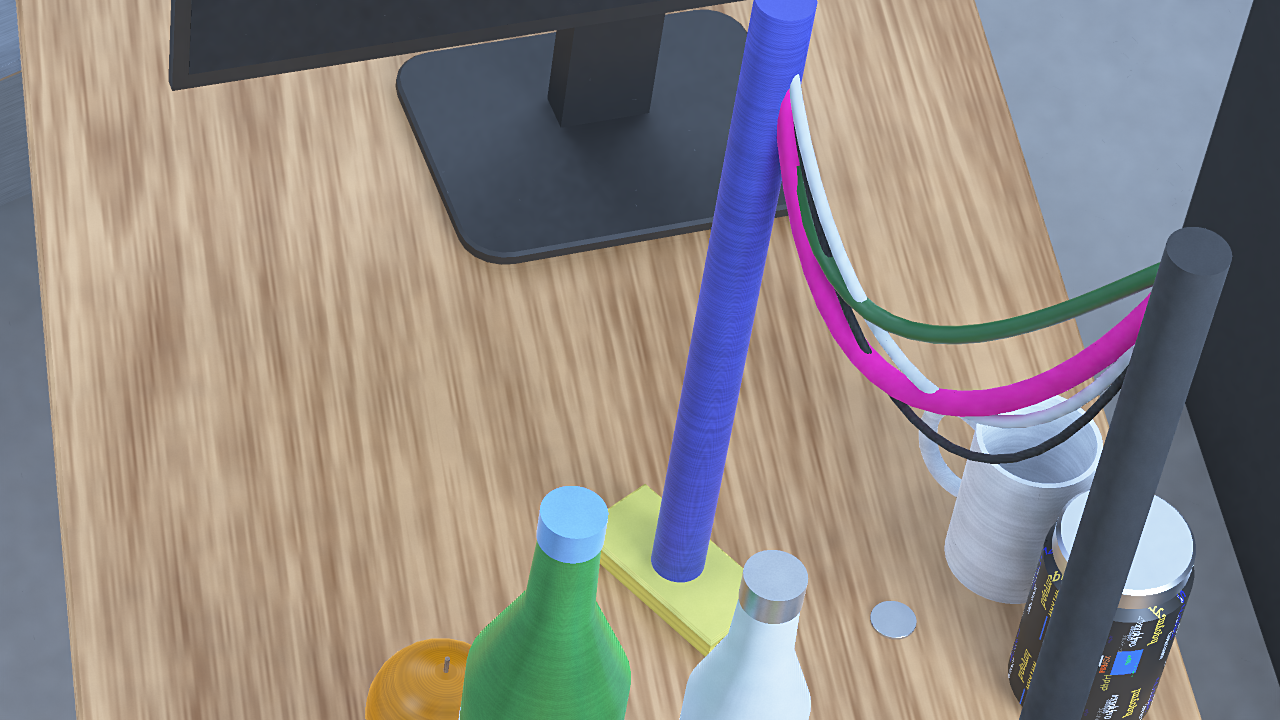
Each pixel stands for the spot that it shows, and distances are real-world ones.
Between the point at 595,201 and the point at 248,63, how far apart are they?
0.227 meters

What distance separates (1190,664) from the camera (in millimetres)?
2978

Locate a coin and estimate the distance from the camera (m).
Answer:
[893,620], 2.074 m

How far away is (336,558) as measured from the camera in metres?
2.062

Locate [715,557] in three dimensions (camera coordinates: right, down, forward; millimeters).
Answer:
(40, 104, 2072)

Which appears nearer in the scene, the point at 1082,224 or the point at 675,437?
the point at 675,437

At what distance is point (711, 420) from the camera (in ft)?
6.436

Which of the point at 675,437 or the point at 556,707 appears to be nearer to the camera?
the point at 556,707

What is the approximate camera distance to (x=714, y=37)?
7.703 feet

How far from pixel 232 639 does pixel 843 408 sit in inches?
14.84

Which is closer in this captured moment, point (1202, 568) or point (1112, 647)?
point (1112, 647)

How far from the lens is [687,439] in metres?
1.977

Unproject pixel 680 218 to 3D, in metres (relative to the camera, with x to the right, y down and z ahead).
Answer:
(0.023, -0.081, 2.243)

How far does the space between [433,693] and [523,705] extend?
17.1 centimetres

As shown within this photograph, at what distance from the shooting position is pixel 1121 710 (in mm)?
2017

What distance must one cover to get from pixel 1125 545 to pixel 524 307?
52.7 centimetres

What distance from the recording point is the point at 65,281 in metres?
2.171

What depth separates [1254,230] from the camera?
9.783ft
